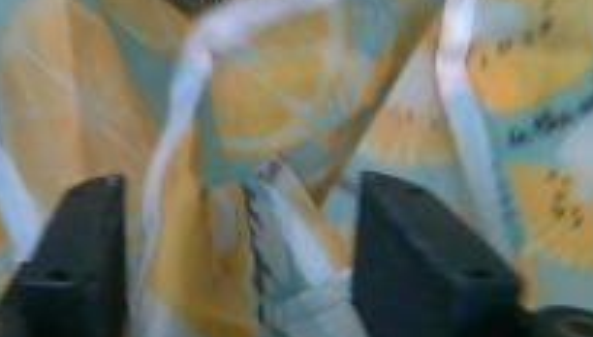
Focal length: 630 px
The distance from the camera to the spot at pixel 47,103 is 10.6 cm.
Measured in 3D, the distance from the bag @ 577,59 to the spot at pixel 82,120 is 12.0 cm.
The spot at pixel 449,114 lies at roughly 15.9 cm from the camera.
